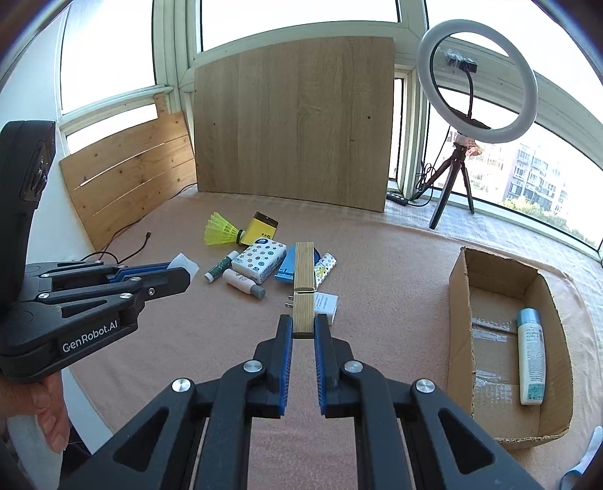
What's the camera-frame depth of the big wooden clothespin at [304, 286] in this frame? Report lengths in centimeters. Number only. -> 12.9
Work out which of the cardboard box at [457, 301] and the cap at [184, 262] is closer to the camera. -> cap
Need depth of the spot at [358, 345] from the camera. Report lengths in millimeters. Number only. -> 248
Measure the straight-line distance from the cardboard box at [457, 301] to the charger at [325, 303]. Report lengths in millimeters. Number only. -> 168
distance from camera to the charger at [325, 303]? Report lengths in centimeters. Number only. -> 27.1
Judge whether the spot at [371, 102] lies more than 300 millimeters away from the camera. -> yes
